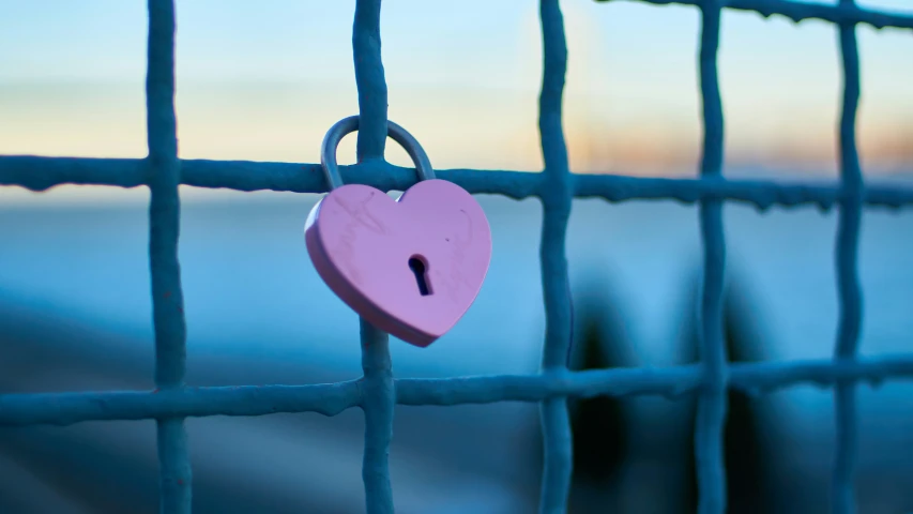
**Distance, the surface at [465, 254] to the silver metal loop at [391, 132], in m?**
Straight line: 0.040 metres.

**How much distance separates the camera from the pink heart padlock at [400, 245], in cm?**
27.1 centimetres from the camera.

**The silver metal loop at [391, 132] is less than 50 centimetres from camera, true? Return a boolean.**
True

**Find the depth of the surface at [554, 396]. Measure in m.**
I'd estimate 0.321 metres.

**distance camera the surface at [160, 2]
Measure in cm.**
27.5 centimetres, roughly.

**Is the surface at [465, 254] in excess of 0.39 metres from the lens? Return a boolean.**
False

